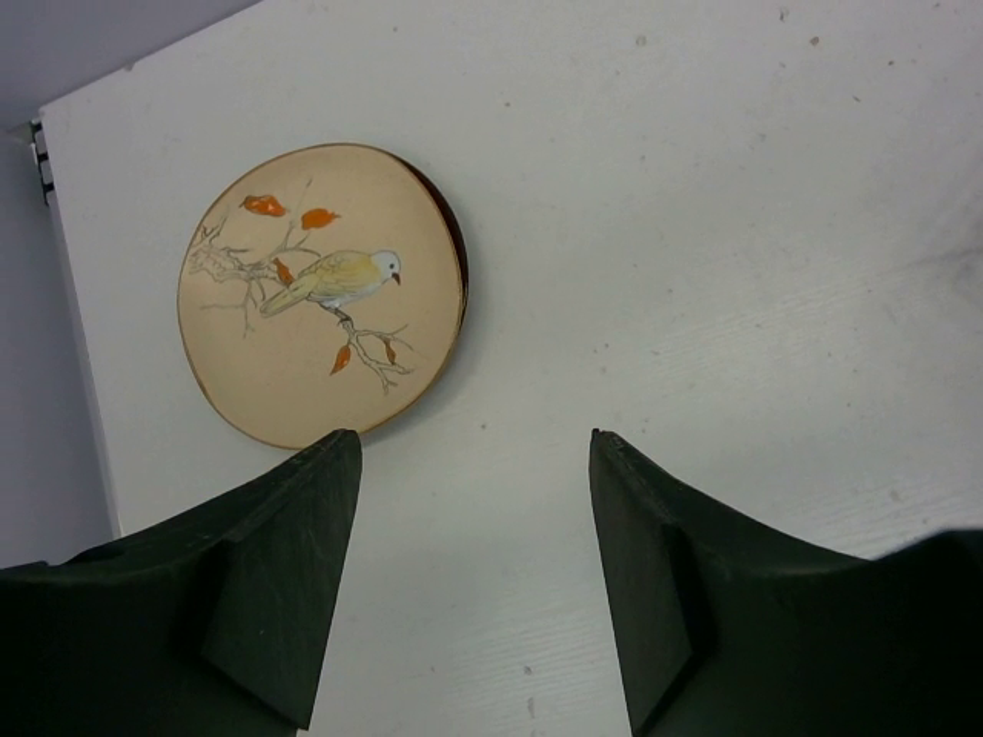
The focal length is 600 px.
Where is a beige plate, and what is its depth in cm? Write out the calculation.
Position in the image: (323, 287)
Edges: (287, 153), (358, 430)
Apparent size = sqrt((358 - 287)^2 + (430 - 153)^2) = 286 px
Physical size ≈ 19.7 cm
Depth = focal length * physical size / apparent size = 600 * 19.7 / 286 = 41.3 cm
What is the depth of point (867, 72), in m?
0.37
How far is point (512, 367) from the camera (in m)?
0.39
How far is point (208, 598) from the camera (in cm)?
7.3
